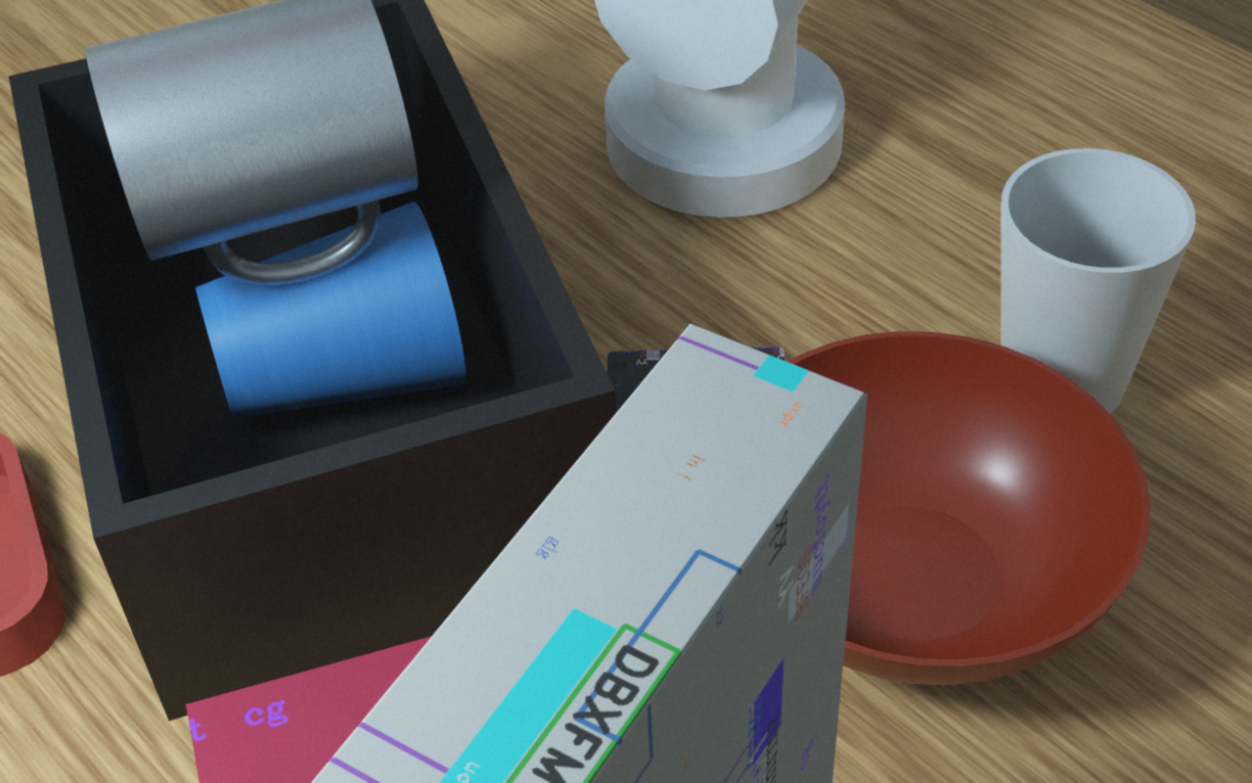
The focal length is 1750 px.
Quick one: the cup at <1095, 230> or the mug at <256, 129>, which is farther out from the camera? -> cup
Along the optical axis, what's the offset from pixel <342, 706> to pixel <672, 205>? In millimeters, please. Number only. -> 289
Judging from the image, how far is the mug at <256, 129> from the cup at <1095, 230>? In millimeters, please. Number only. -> 380
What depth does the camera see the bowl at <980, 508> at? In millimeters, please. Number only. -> 772
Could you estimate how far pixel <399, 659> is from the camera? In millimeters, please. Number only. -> 643
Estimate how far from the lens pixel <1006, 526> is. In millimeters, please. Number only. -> 764
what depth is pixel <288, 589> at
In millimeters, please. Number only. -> 687
